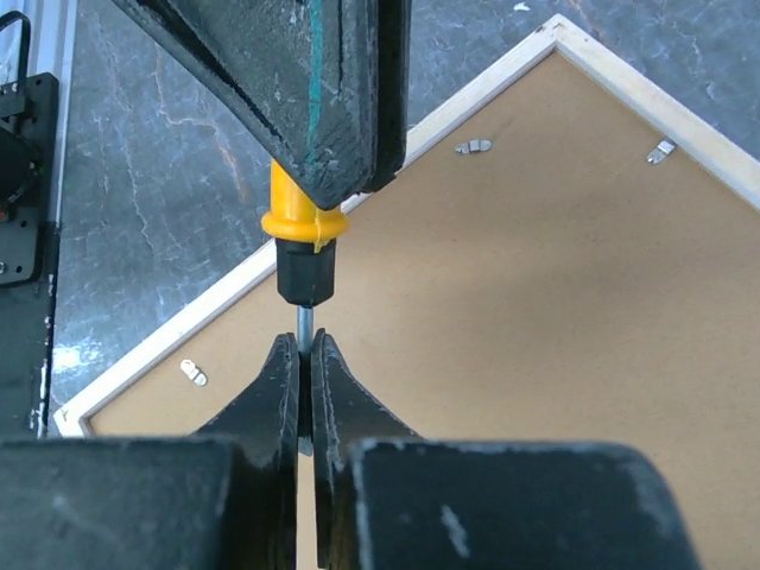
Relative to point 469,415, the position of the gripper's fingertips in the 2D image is higher.
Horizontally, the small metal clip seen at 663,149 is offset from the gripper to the right.
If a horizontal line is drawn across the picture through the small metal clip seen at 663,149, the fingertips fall below it.
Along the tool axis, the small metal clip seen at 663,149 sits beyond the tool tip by 169mm.
